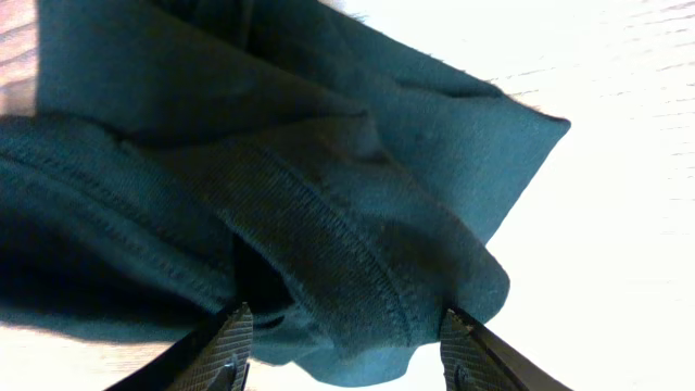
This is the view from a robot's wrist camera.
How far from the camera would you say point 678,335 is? 25.5 cm
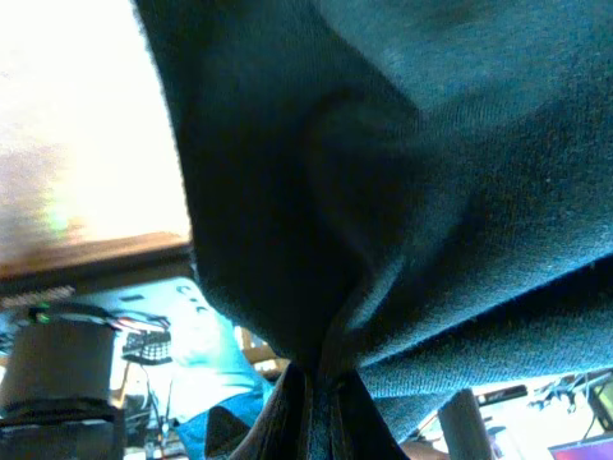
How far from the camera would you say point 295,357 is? 9.1 cm
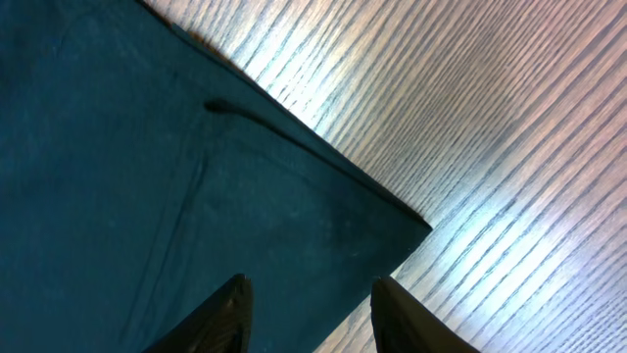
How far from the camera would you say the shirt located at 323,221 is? 20.4 cm
